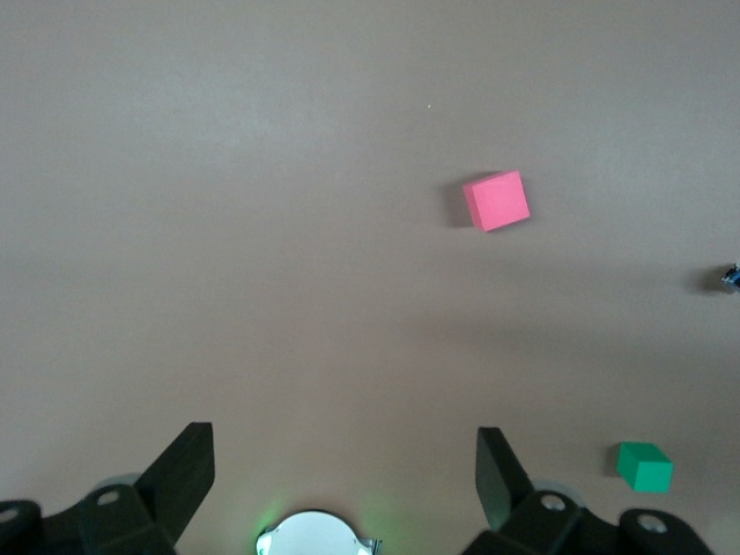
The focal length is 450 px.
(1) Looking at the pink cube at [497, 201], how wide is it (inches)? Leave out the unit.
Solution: 2.7
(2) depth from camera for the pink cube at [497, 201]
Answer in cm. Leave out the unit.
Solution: 55.1
